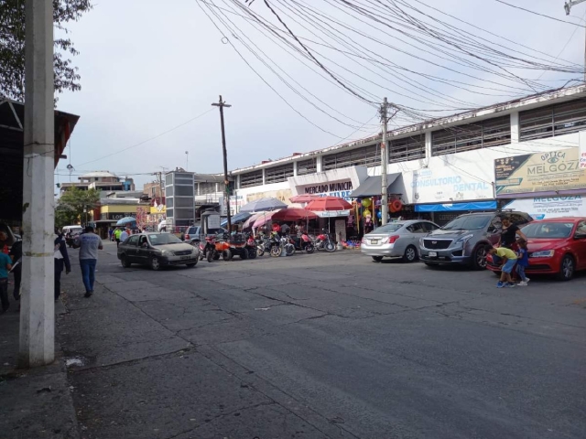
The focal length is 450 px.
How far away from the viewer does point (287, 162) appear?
3441 cm

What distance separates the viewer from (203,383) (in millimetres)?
5008

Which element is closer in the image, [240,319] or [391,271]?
[240,319]

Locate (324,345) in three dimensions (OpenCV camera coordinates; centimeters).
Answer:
(44, 176, 632)

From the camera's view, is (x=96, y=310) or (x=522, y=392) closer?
(x=522, y=392)

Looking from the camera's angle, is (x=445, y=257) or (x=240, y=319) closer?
(x=240, y=319)

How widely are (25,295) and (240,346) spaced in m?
2.80

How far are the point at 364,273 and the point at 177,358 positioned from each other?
29.6ft

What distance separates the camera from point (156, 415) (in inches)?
165

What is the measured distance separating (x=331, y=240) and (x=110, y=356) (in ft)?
69.2

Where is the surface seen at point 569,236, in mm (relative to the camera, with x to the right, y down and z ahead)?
(7119, 437, 11680)

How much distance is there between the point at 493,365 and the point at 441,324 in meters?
2.09

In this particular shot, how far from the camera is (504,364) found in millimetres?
5391

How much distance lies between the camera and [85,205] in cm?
6238

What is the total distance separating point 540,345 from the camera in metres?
6.15

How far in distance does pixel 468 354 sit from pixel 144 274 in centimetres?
1281

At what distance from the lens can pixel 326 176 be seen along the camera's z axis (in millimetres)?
29531

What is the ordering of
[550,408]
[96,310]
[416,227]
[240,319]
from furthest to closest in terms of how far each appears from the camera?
1. [416,227]
2. [96,310]
3. [240,319]
4. [550,408]

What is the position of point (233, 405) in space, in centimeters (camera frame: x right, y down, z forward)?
(-57, 180, 438)

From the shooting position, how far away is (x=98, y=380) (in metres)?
5.24

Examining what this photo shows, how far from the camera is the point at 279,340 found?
6.64m

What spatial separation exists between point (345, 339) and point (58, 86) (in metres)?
11.0

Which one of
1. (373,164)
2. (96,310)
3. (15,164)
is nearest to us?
(96,310)
